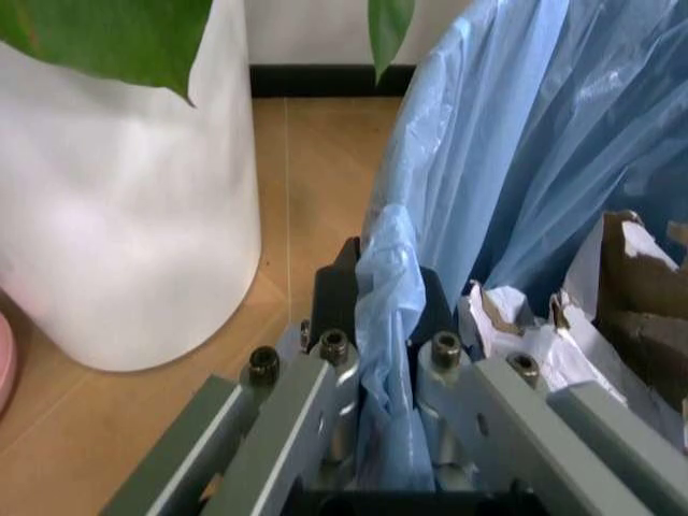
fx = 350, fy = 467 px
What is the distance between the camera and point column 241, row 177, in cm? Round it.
Point column 241, row 177 sits about 45 centimeters away.
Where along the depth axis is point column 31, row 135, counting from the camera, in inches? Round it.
I'd say 10 inches.
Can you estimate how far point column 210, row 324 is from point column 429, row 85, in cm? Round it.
That's roughly 46 centimeters.
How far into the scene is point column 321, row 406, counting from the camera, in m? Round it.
Around 0.08 meters.
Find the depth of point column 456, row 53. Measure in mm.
I'd say 123 millimeters.
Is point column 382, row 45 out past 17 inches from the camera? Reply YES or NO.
NO
